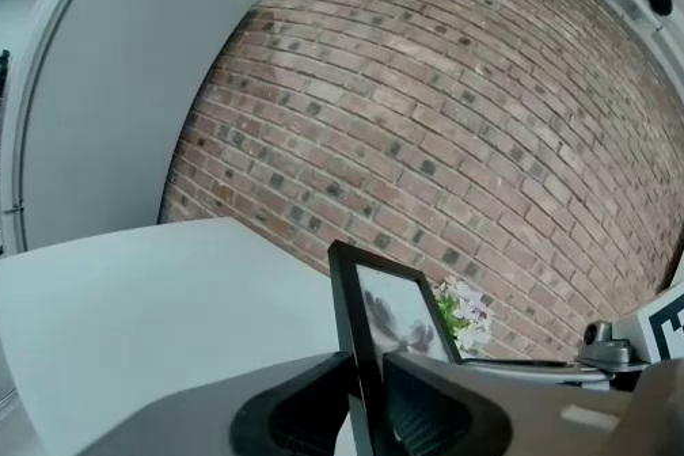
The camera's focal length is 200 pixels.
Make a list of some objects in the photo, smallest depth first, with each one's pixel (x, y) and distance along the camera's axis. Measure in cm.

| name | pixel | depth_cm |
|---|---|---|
| white flower | [467, 337] | 39.2 |
| white flower | [464, 311] | 44.1 |
| white flower | [462, 289] | 47.3 |

